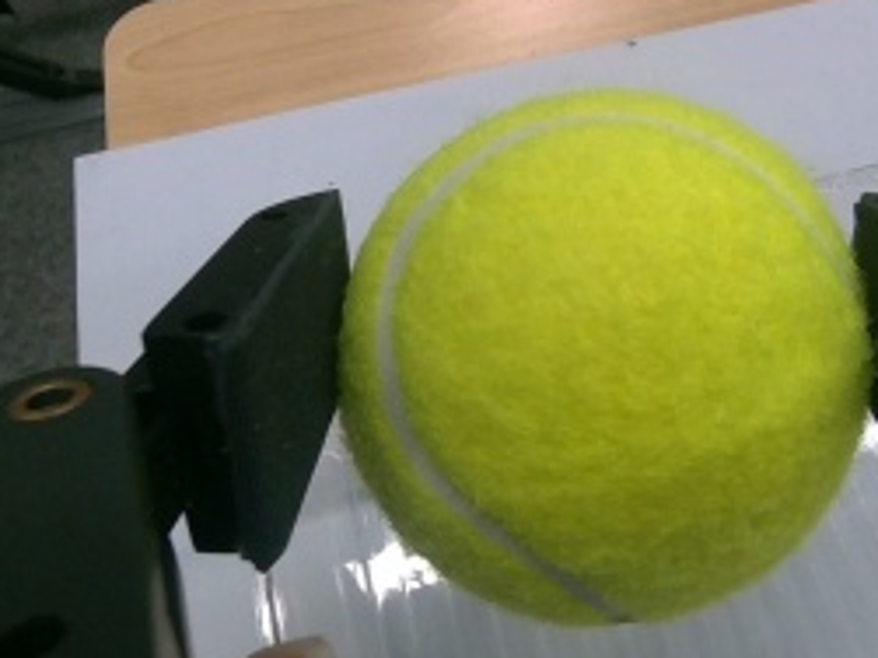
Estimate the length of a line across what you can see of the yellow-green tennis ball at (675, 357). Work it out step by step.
Physical span ≈ 6.7 cm
Edges: (344, 357), (869, 357)
Apparent span = 869 − 344 = 525 px
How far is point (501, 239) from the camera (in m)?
0.088
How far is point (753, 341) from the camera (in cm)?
8.7
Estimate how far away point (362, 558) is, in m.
0.196
